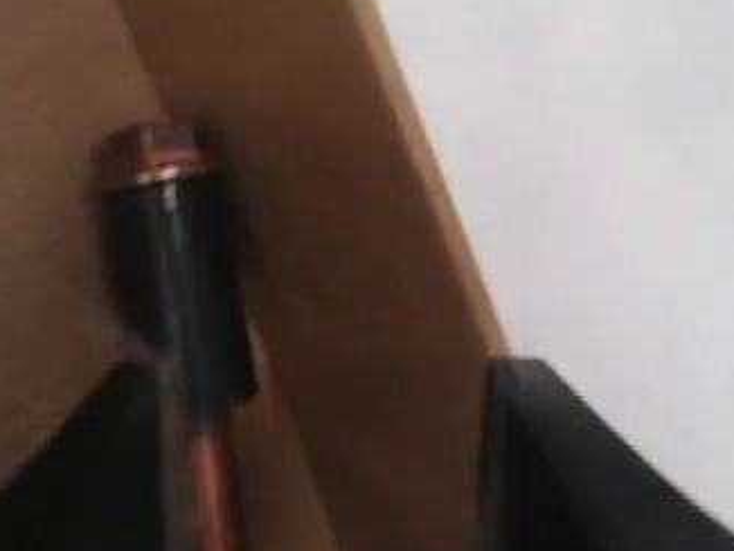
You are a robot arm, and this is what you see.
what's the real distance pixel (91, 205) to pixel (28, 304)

0.7 inches

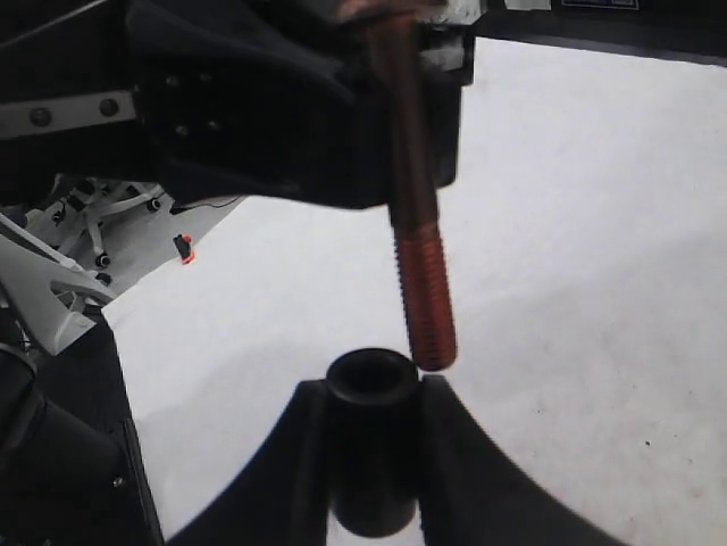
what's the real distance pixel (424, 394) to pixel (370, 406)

0.5 inches

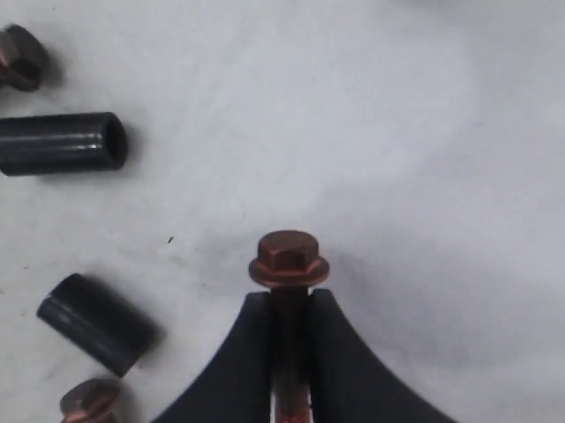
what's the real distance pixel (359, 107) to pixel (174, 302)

3.3 inches

